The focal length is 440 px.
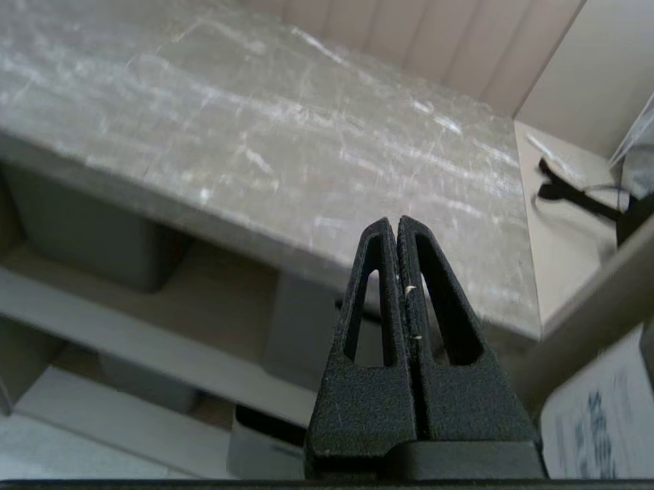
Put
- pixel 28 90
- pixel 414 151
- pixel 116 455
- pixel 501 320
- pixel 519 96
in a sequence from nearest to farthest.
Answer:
pixel 501 320
pixel 28 90
pixel 414 151
pixel 519 96
pixel 116 455

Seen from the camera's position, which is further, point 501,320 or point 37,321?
point 37,321

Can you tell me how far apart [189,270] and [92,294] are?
166 millimetres

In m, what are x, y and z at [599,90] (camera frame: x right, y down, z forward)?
(0.459, -0.260, 0.700)

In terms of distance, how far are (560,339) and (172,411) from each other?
94.9cm

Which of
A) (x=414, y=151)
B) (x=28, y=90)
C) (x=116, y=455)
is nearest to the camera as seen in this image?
(x=28, y=90)

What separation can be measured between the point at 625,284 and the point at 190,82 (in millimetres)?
507

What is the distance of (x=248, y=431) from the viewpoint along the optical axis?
2.637 feet

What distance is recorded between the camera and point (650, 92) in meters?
0.681

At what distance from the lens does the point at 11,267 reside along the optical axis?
776 mm

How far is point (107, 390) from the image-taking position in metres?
1.063

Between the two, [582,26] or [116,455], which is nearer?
[582,26]

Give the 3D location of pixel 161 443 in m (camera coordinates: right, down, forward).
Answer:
(-0.376, 0.454, 1.023)

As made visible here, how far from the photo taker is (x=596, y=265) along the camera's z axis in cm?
50.5

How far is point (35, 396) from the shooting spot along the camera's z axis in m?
1.022

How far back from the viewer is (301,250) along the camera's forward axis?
399 mm

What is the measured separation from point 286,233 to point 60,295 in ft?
1.838

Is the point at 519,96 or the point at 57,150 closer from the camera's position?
the point at 57,150

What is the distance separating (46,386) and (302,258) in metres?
0.939

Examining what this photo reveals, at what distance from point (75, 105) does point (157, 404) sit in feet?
2.703

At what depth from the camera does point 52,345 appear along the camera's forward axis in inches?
41.24

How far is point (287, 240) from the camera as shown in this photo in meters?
0.398

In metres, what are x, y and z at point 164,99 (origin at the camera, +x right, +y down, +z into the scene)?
(-0.181, -0.163, 0.503)
